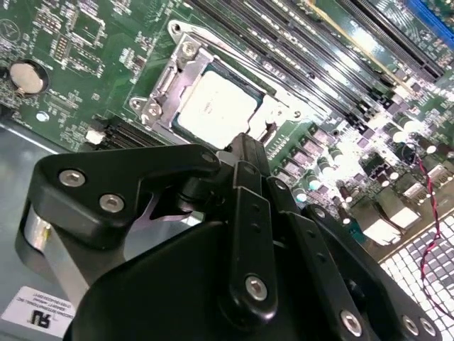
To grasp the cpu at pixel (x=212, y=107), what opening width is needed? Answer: 0.042 m
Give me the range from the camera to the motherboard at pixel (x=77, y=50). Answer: 0.176 m
